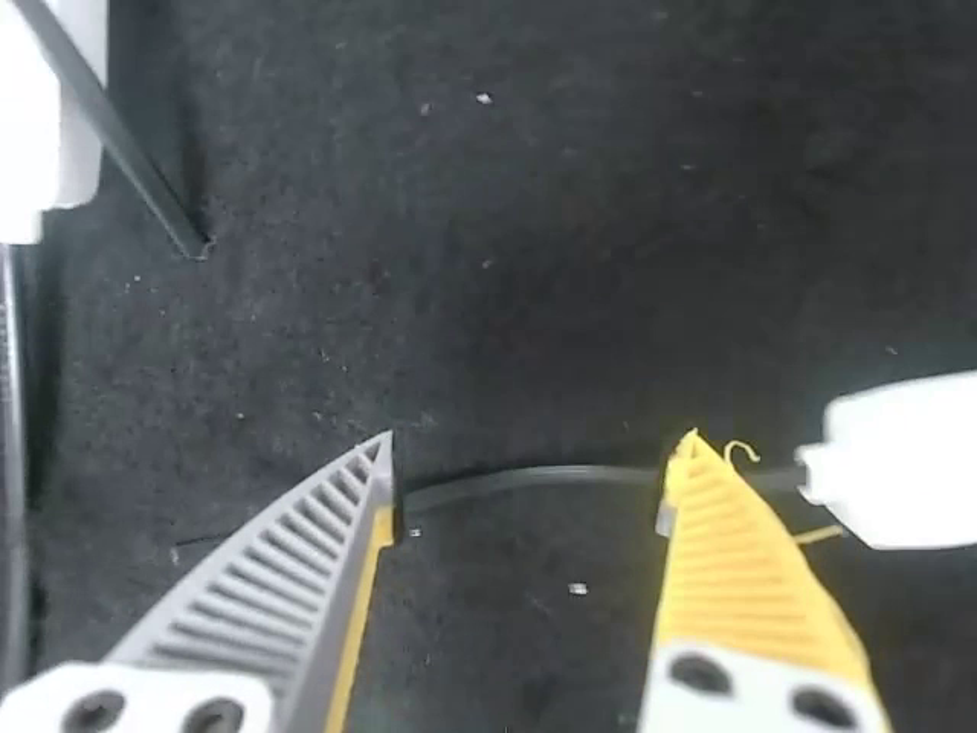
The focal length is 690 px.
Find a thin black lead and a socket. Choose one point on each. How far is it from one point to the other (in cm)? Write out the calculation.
Thin black lead: pixel (528, 477), depth: about 14.9 cm
Socket: pixel (901, 458), depth: about 13.6 cm
Offset across the image: about 7.2 cm
Depth offset = 14.9 - 13.6 = 1.3 cm
Distance = sqrt(offset across the image^2 + depth offset^2) = sqrt(7.2^2 + 1.3^2) = 7.3 cm
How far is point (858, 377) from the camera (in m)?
0.147
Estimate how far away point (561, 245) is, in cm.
13.7
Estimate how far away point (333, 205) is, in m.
0.133
